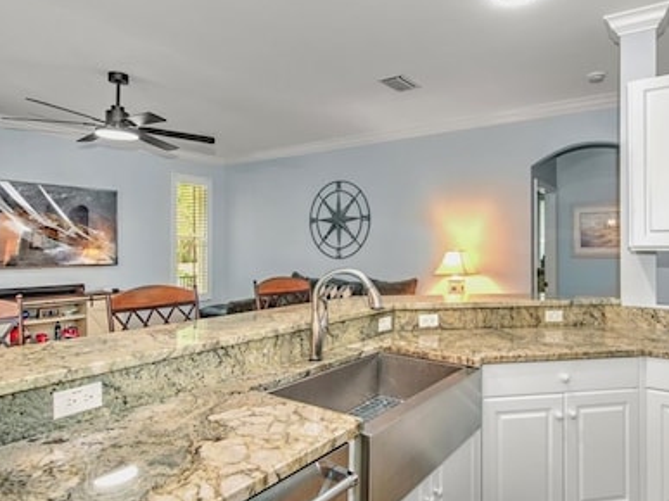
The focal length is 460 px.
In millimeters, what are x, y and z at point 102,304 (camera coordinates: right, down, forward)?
(-2510, 601, 5419)

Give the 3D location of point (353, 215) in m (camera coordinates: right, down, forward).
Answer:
(0.27, -0.44, 5.70)

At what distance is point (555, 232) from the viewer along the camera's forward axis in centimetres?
536

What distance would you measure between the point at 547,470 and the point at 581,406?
330 mm

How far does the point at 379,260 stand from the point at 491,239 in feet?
4.62

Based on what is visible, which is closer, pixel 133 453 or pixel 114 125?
pixel 133 453

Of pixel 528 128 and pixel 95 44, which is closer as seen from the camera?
pixel 95 44

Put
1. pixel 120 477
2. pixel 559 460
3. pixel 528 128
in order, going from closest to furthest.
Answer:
pixel 120 477 < pixel 559 460 < pixel 528 128

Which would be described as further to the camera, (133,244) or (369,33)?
(133,244)

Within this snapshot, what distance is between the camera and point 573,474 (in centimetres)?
199

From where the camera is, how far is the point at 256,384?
162 centimetres

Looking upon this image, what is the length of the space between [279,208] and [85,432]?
17.6 ft

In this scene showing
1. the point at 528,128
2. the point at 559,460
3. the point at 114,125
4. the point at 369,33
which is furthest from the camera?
the point at 528,128

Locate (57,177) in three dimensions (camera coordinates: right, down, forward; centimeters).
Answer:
(-302, -82, 551)

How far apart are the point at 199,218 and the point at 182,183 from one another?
0.56 meters

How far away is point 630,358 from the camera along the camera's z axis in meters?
1.98

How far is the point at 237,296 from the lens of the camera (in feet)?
23.7

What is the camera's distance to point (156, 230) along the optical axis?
20.9 ft

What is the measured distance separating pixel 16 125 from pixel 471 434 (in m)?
5.43

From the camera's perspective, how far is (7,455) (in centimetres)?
115

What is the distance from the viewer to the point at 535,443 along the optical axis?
1982 millimetres

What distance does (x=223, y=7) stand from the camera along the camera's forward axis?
2.64 metres

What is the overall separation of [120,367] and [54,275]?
472 centimetres
